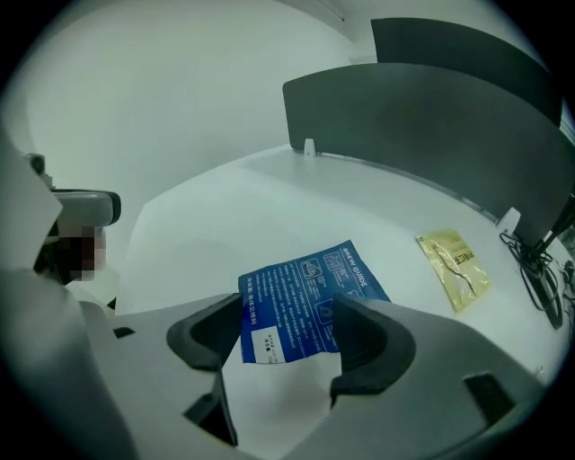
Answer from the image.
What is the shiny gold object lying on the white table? It is a small gold packet with printing on it.
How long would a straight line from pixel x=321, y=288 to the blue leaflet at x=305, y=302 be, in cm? 1.8 cm
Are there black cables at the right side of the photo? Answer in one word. Yes
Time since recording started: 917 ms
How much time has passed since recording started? 917 ms have passed since recording started.
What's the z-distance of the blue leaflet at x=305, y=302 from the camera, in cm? 10.5 cm
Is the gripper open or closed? The gripper is open.
